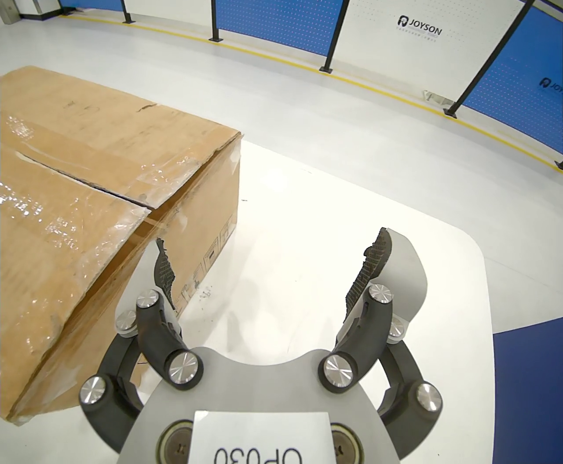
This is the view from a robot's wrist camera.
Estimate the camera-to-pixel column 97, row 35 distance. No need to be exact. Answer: 2.2 metres
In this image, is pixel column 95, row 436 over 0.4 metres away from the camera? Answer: no
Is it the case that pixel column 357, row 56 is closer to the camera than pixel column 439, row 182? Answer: no
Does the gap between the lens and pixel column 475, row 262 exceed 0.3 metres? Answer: yes
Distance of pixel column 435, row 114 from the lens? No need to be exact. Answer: 2.1 metres
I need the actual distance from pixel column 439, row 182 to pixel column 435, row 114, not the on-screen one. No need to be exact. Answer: 1.2 metres
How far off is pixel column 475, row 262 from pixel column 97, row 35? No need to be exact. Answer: 3.8 metres
